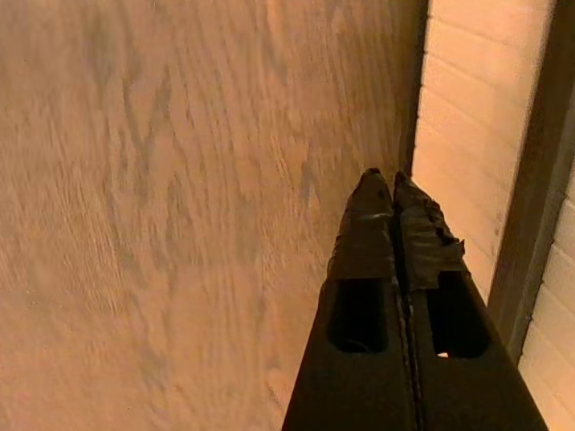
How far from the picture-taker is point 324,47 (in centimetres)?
42.3

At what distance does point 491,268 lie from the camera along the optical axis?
254 mm

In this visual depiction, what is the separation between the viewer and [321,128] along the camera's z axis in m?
0.452

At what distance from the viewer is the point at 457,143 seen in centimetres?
27.9

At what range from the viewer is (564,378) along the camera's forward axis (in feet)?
0.660

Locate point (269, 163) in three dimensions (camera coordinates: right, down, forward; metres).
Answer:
(-0.014, -0.045, 0.456)

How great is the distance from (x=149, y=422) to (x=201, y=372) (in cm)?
8.2

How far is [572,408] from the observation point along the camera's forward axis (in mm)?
199

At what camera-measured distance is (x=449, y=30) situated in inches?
10.88

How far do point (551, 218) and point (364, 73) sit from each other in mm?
276

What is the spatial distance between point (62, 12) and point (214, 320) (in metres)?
0.294

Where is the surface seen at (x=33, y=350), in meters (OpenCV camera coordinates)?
(-0.229, 0.123, 0.492)

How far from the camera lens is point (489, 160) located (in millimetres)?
247

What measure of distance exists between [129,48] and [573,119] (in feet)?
1.052

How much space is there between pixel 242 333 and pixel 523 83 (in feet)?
1.285

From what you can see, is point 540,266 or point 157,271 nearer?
point 540,266

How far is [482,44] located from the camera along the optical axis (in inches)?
9.61

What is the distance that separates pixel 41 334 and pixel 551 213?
0.449 metres

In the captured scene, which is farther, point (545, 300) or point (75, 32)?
point (75, 32)

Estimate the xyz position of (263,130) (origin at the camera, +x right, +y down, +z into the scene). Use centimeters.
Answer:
(-1.8, -7.2, 44.2)

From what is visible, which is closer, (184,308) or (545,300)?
(545,300)
